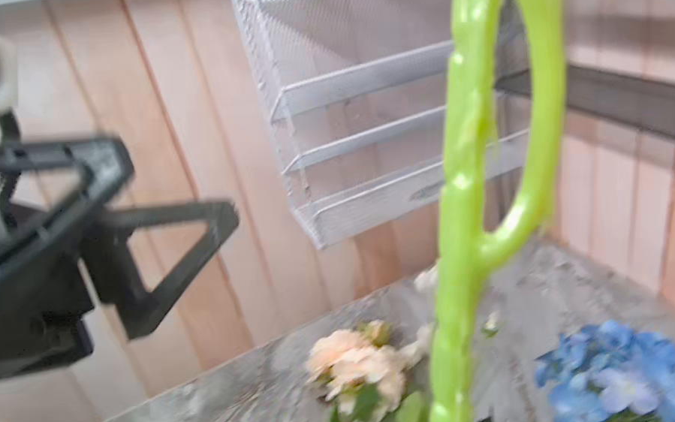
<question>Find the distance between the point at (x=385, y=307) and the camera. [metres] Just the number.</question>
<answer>0.690</answer>
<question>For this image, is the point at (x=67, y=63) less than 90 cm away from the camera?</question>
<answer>yes</answer>
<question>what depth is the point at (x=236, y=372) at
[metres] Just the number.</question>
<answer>0.660</answer>
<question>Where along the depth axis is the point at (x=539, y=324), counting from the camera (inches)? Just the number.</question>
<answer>22.8</answer>
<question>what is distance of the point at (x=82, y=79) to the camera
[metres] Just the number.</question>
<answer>0.595</answer>
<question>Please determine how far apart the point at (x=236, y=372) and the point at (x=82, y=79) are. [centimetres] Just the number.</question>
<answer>35.1</answer>
